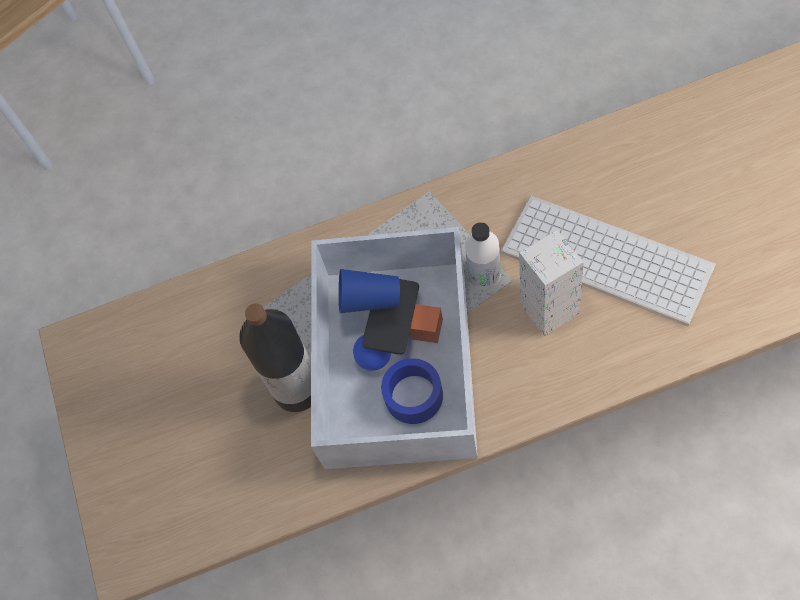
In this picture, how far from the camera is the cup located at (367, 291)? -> 1.76 meters
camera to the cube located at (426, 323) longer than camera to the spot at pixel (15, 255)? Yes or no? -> No
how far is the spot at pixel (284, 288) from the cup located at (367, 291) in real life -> 0.24 meters
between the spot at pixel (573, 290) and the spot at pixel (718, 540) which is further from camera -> The spot at pixel (718, 540)
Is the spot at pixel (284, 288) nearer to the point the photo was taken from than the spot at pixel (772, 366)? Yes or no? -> Yes
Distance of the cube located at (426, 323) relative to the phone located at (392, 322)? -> 0.06 meters
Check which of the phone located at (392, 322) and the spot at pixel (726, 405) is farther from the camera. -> The spot at pixel (726, 405)
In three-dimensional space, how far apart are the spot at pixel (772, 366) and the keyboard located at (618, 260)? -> 0.74 meters
